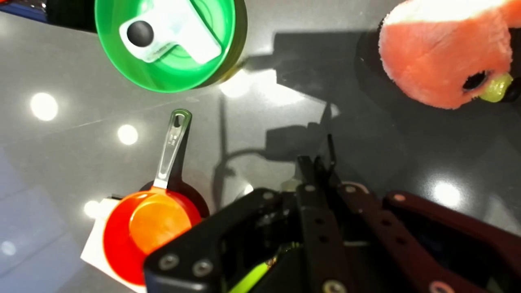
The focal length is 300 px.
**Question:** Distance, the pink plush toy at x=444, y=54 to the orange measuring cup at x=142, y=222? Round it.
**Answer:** 33 cm

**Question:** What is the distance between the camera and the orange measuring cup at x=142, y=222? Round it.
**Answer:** 34 cm

